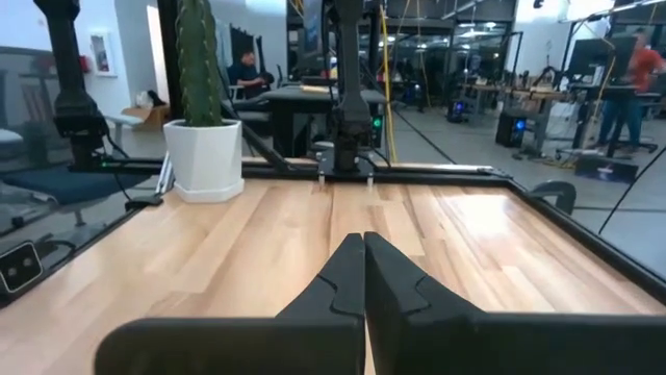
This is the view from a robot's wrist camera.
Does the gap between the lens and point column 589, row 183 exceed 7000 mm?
no
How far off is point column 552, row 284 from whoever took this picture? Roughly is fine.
approx. 412 mm
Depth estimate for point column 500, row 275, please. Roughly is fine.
approx. 428 mm
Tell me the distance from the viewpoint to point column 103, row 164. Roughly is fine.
approx. 777 mm
